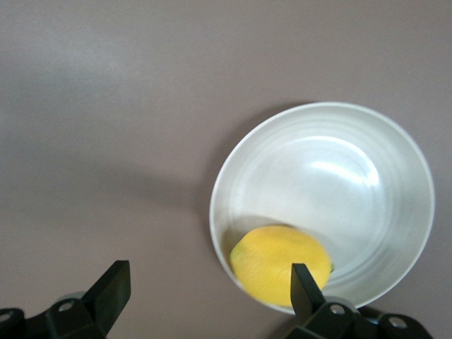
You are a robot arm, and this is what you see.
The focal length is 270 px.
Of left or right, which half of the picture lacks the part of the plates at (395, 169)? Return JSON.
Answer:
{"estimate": "left"}
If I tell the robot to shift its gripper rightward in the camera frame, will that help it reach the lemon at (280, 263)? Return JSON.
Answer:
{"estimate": "yes"}
